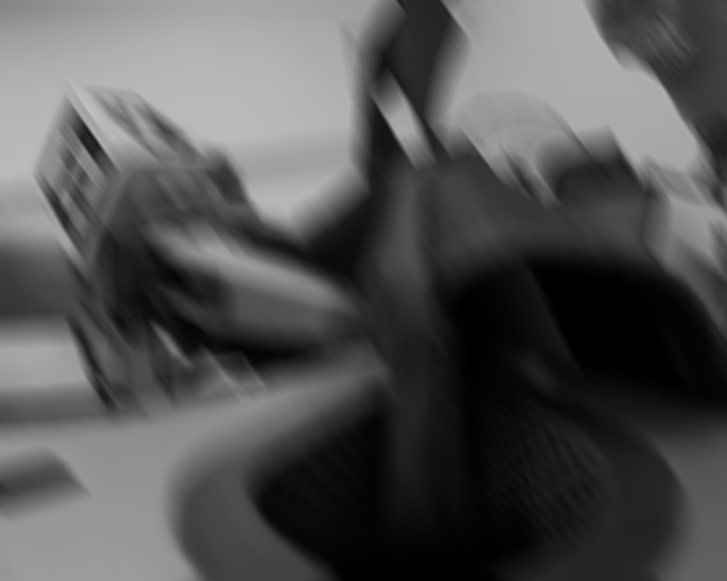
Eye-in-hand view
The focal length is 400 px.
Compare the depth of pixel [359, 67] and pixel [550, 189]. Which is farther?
Pixel [359, 67]

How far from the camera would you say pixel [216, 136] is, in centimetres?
236 centimeters

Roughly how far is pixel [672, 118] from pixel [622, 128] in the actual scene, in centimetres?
27 centimeters

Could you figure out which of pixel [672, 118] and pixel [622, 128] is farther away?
Pixel [622, 128]

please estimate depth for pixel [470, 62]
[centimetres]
244 centimeters

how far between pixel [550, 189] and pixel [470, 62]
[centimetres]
157 centimeters

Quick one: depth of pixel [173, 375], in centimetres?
22 centimeters

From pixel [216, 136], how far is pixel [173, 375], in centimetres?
249 centimeters

